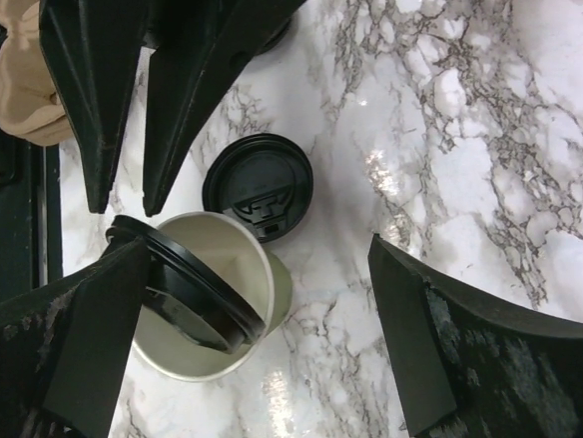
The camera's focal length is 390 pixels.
(1) Determine the axial distance between the fingertips and the lid located at (258, 183). (in cm) Just the number.
Solution: 13.8
(2) Determine the axial distance between the fingertips and the cup. (in cm) Just the number.
Solution: 5.0
(3) Which side would I find the cup on relative to my fingers, left or right?
Solution: left
